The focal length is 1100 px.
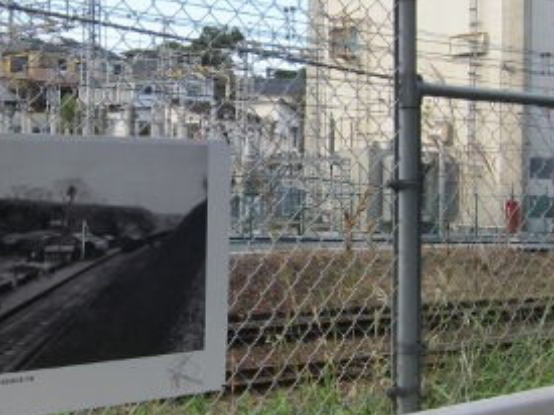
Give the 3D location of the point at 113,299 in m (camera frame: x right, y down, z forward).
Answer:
(-0.39, 0.22, 2.66)

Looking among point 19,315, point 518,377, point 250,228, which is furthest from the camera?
point 518,377

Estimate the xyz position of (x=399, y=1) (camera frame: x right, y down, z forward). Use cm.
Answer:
(36, -61, 326)

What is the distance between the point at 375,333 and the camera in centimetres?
462

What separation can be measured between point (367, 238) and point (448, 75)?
3159cm

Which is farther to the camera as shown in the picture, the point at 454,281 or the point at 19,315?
the point at 454,281

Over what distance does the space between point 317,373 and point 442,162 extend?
193 centimetres

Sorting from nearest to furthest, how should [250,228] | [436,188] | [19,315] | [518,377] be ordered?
1. [19,315]
2. [250,228]
3. [436,188]
4. [518,377]

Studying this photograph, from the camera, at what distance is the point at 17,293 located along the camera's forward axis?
2471mm

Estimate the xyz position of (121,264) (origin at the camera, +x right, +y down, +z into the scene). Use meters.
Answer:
(-0.38, 0.14, 2.66)

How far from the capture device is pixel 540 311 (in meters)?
5.44

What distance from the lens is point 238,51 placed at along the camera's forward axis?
3007mm

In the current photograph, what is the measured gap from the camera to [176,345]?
2.80 m

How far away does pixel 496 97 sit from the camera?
3.65 meters

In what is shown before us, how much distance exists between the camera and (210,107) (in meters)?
2.96

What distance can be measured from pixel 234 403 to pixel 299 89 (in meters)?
1.05

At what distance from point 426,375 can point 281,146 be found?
6.05 feet

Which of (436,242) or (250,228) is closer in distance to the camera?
(250,228)

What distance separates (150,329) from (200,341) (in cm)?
17

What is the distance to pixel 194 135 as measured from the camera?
2.91 meters

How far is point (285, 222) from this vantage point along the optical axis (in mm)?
3258

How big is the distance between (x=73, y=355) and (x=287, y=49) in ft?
3.61
